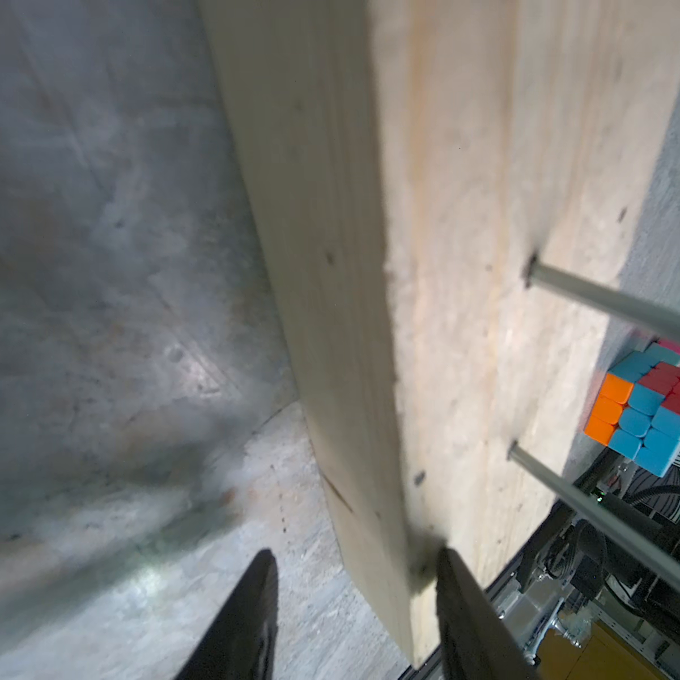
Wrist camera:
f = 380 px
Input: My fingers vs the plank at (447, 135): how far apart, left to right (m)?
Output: Approximately 0.011 m to the right.
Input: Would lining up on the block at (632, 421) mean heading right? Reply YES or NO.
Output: YES
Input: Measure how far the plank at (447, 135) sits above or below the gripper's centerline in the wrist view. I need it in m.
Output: 0.089 m up relative to the gripper axis.
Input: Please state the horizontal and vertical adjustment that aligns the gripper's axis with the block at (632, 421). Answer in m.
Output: It's 0.200 m to the right and 0.080 m down in the gripper's frame.
